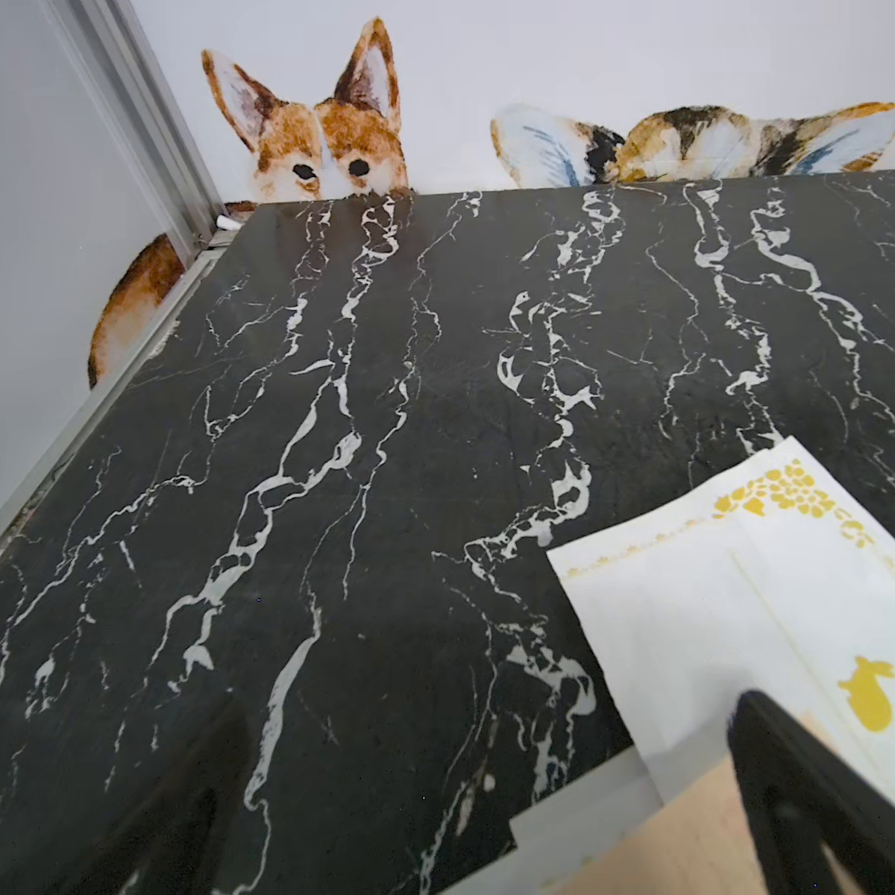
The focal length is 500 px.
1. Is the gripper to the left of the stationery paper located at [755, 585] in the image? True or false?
True
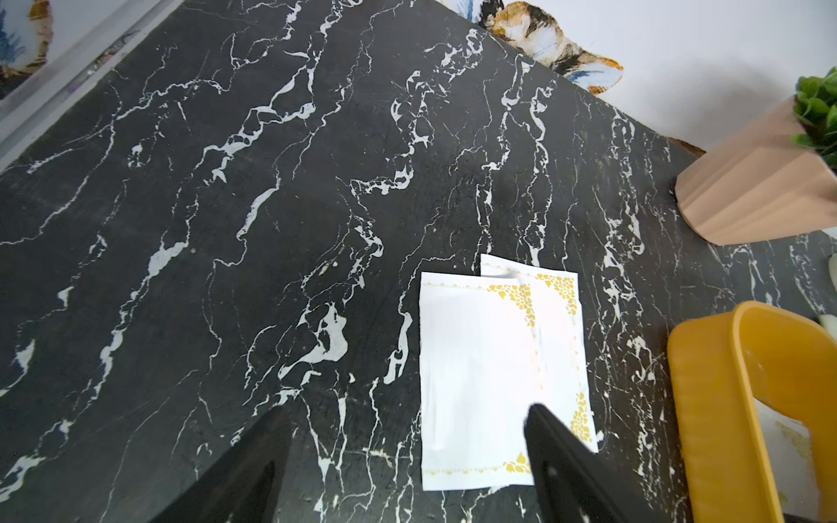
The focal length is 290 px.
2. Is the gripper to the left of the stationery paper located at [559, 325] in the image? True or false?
True
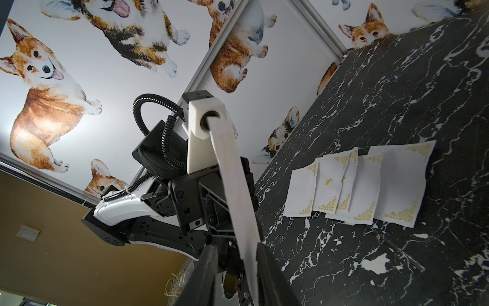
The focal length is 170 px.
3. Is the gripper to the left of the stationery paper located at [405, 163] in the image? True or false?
True
